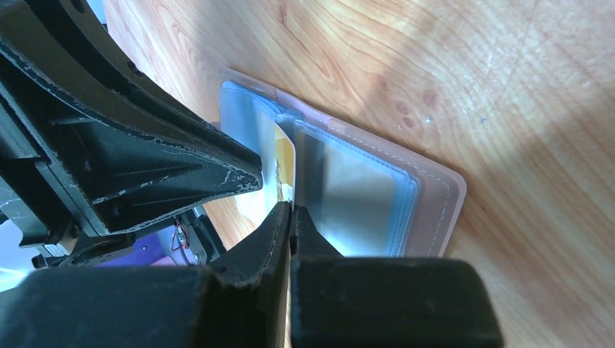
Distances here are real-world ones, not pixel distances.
The point at column 228, row 206 is how far from the point at column 528, row 112?
Answer: About 0.242 metres, straight-line.
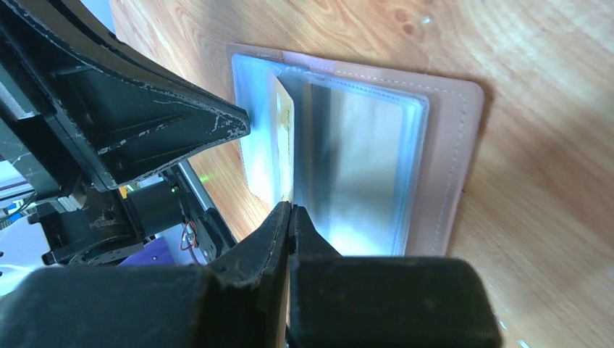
The point at column 400, row 99 is how far from the point at column 429, row 284?
Answer: About 0.085 metres, straight-line.
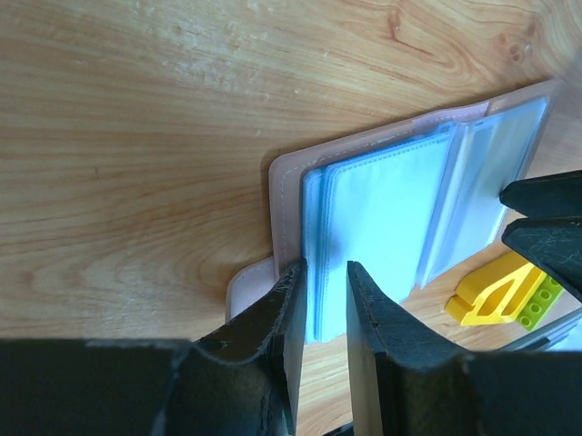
The point at column 119, row 335 is how far from the point at column 296, row 282?
Answer: About 0.060 metres, straight-line.
